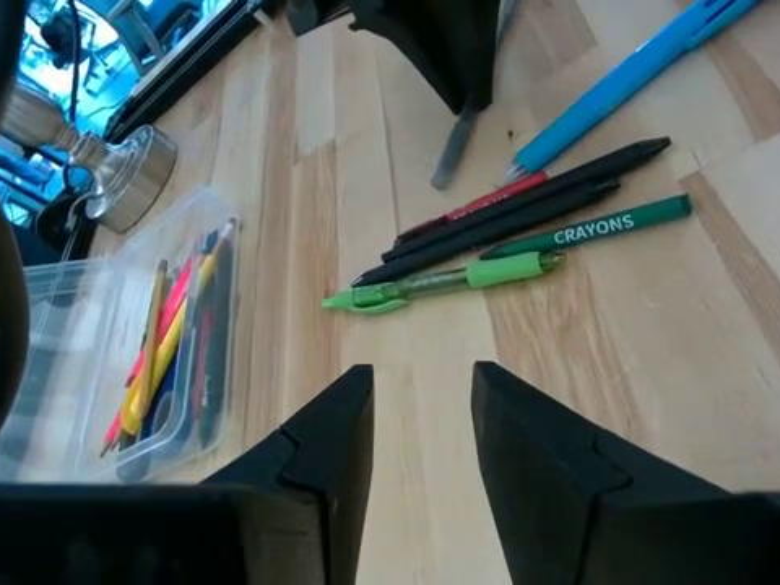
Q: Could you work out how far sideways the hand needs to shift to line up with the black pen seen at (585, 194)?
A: 7.9 cm to the right
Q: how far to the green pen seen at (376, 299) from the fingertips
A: about 17.2 cm
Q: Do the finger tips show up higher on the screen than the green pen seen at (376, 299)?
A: no
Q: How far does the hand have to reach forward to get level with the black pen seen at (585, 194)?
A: about 13.3 cm
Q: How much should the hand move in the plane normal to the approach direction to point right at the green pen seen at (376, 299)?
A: 1.1 cm to the left and 4.1 cm down
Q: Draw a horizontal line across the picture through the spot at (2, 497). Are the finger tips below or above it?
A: above
